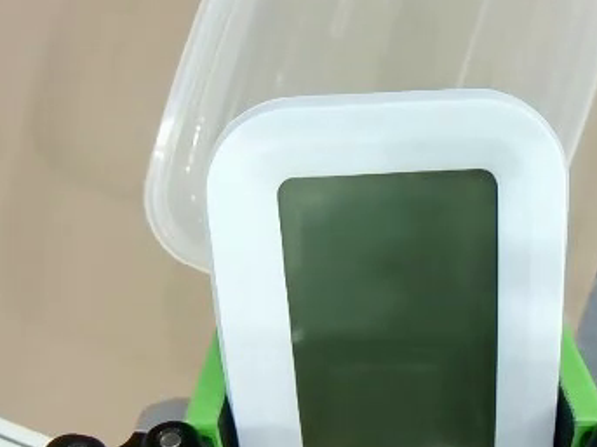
distance camera the spot at pixel (32, 44) Approx. 398 millimetres
Measure how far the spot at pixel (134, 390) and the spot at pixel (482, 256) are from each other. Approx. 386 millimetres
Guess how far the spot at pixel (482, 256) is from the lens. Approx. 105 millimetres
